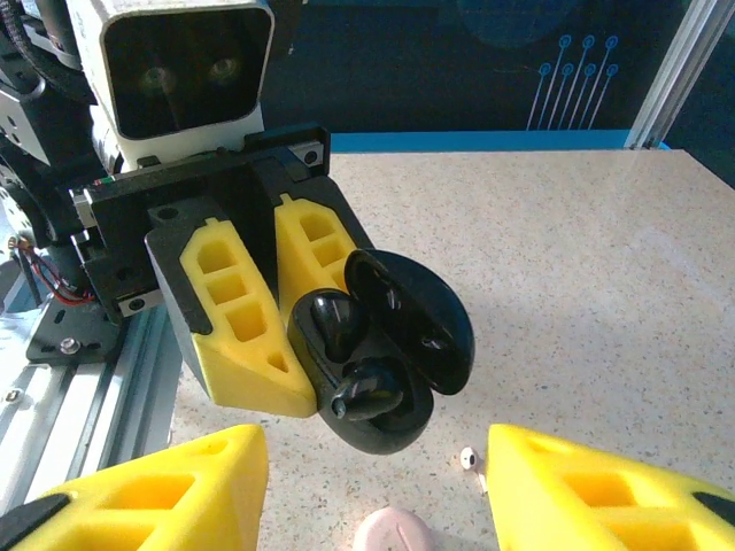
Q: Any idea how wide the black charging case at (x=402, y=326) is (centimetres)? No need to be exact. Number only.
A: 5
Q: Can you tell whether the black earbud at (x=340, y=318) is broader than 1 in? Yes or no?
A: no
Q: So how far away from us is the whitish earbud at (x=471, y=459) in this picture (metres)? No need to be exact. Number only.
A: 0.32
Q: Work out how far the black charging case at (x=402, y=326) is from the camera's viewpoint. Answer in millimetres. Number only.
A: 121
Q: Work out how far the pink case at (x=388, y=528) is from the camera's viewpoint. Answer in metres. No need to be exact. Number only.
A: 0.27
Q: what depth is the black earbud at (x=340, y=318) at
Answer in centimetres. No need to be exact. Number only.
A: 12
